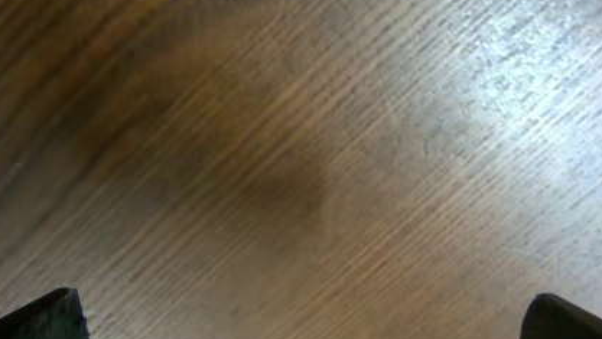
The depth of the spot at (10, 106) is 10 cm.
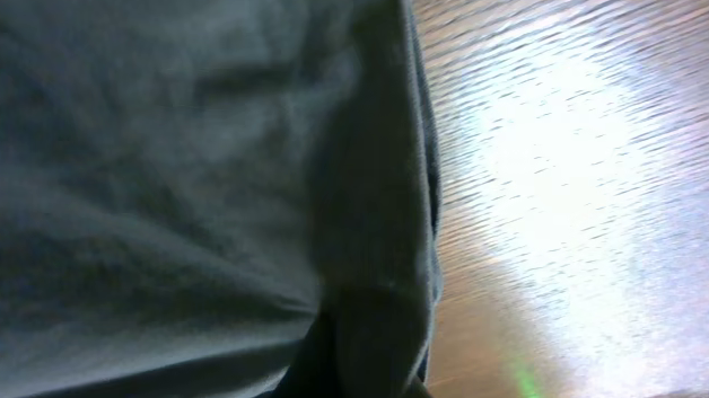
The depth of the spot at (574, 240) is 13 cm.
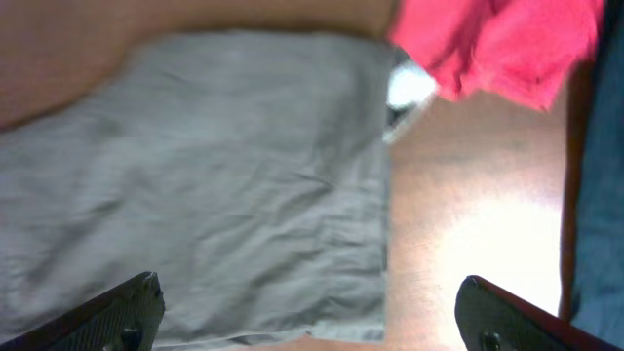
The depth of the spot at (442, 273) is 31 cm.
